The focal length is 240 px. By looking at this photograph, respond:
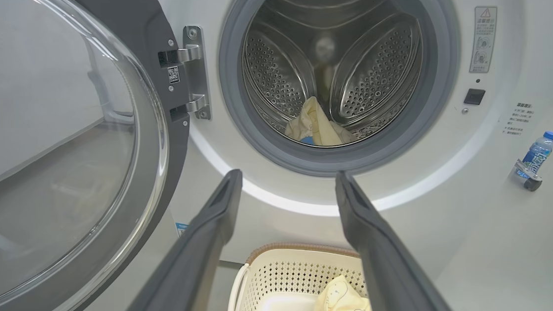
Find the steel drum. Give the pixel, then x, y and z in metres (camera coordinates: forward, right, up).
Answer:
(333,69), at (0.646, 0.155, 0.233)

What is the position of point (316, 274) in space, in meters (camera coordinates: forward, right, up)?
(0.510, 0.083, -0.242)

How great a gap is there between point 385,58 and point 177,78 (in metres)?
0.536

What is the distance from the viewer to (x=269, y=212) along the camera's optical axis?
0.448 m

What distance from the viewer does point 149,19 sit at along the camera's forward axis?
25.9cm

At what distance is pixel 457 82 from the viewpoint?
0.999 ft

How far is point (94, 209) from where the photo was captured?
0.272 m

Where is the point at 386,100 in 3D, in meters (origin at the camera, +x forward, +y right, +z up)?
(0.671, 0.311, 0.155)

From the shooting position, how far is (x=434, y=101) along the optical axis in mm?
320

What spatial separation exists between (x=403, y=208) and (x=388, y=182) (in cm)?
5.2

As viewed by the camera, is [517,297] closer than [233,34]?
No

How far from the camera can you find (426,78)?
32.3 cm

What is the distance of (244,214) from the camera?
17.96 inches

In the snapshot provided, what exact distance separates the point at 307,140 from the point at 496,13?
0.350m

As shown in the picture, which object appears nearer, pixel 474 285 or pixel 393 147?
pixel 393 147

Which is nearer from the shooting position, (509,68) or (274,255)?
(509,68)

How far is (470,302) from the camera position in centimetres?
53.0

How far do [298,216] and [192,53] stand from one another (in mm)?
314
